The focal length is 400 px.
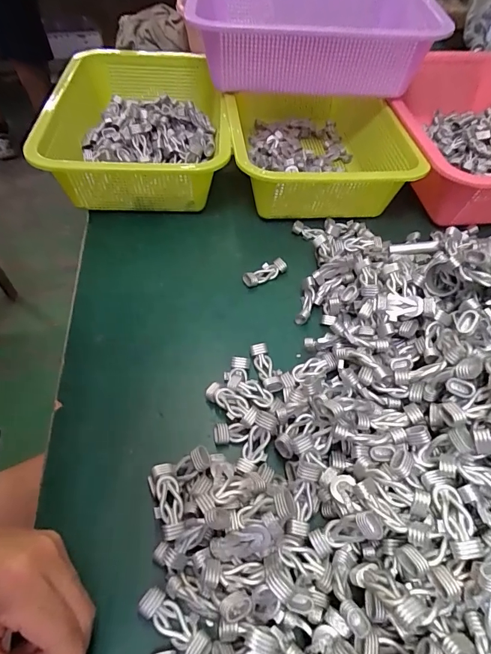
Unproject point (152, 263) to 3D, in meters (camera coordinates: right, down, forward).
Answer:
(-0.091, -0.062, 0.395)

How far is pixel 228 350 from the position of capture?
0.35m

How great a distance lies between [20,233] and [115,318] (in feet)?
4.96

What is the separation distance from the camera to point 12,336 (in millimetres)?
1147

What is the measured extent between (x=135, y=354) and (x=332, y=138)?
0.41 m

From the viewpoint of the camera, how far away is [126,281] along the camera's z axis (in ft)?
1.25

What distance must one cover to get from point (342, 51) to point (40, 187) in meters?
1.49

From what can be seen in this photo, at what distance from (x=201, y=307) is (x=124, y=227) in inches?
5.45

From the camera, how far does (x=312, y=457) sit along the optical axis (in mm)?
270

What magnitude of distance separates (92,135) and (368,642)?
499mm

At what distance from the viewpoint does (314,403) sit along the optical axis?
0.926 feet

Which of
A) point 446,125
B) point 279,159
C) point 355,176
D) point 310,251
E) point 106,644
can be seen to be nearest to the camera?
point 106,644

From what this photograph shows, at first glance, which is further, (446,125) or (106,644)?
(446,125)

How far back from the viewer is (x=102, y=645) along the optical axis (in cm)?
22.2

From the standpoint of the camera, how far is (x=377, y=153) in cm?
54.6

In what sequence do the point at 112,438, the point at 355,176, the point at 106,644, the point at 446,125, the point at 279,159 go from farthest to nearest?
the point at 446,125 → the point at 279,159 → the point at 355,176 → the point at 112,438 → the point at 106,644

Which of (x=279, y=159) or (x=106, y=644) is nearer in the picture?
(x=106, y=644)

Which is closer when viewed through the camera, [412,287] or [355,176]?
[412,287]

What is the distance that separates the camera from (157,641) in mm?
222

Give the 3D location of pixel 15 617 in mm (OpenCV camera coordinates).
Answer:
(-103, 130, 180)

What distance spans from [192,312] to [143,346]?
5.3 centimetres

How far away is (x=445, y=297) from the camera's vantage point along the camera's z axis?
315 millimetres

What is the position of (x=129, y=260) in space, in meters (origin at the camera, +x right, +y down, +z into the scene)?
(-0.114, -0.066, 0.398)
